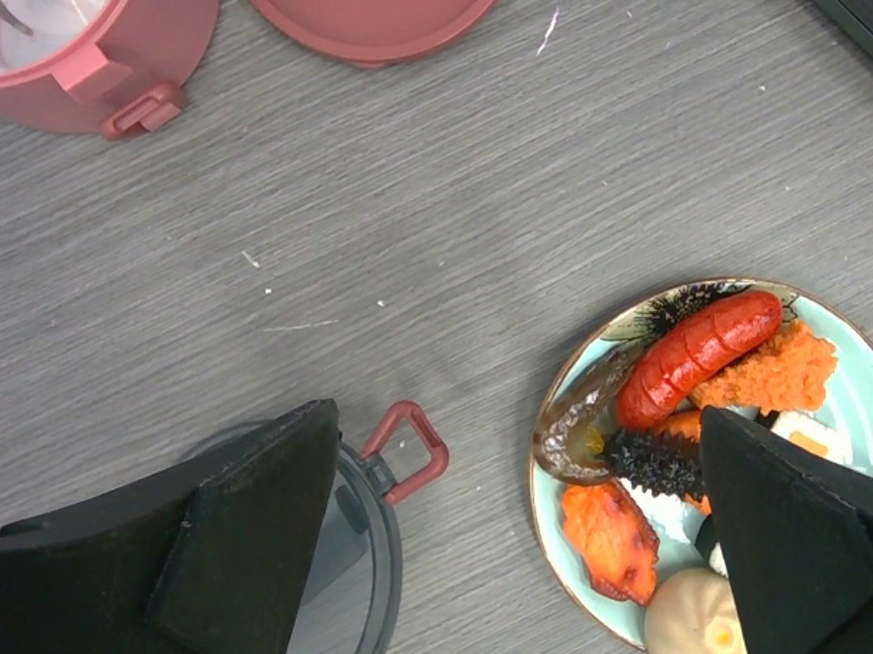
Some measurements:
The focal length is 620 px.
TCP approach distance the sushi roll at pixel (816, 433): 8 cm
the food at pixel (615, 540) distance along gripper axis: 4 cm
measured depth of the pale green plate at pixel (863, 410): 32 cm
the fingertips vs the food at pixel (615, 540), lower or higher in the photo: higher
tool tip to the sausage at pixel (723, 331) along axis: 11 cm
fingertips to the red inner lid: 24 cm
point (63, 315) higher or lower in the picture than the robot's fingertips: higher
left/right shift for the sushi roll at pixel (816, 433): right 14 cm
